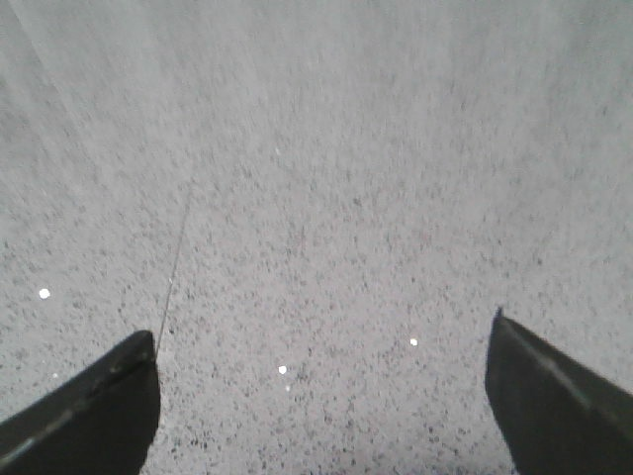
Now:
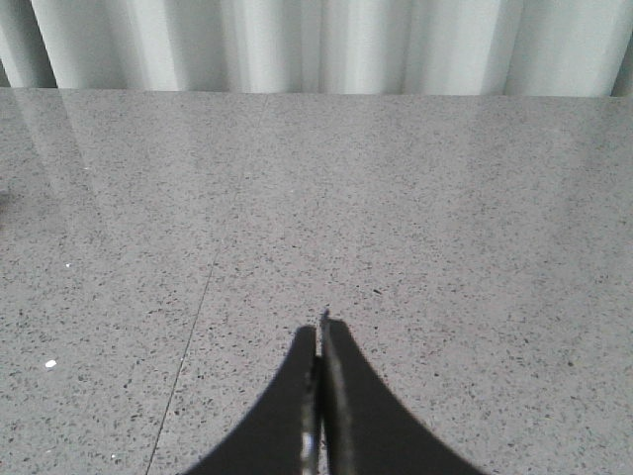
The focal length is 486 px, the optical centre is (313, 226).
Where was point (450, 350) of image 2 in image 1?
[426, 256]
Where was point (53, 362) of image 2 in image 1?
[47, 291]
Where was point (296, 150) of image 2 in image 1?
[268, 49]
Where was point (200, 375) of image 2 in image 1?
[190, 295]
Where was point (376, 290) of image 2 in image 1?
[355, 199]
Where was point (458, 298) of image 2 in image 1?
[436, 202]
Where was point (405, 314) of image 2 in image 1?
[383, 222]
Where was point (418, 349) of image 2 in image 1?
[396, 257]
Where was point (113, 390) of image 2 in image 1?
[108, 315]
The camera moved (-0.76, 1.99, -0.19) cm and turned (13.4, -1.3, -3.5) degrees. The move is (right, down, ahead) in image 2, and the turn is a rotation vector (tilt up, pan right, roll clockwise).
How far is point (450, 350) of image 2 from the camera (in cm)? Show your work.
Same point in image 1: (426, 256)
Lens distortion: small
Corrected for the turn = (426, 256) rotated by (-13.4, 1.3, 3.5) degrees = (437, 382)
Parallax in y = 382 − 350 = 32 px
Pixels from centre = 382 − 226 = 156 px
Depth = (focal length × move down − pixels from centre × move ahead) ÷ parallax = (486 × 1.99 − 156 × (-0.19)) ÷ 32 = (967.14 − (-29.64)) ÷ 32 = 996.78 ÷ 32 = 31.1 cm
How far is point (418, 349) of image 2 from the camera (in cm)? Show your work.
Same point in image 1: (396, 257)
Lens distortion: small
Corrected for the turn = (396, 257) rotated by (-13.4, 1.3, 3.5) degrees = (406, 381)
Parallax in y = 381 − 349 = 32 px
Pixels from centre = 381 − 226 = 155 px
Depth = (focal length × move down − pixels from centre × move ahead) ÷ parallax = (486 × 1.99 − 155 × (-0.19)) ÷ 32 = (967.14 − (-29.45)) ÷ 32 = 996.59 ÷ 32 = 31.1 cm
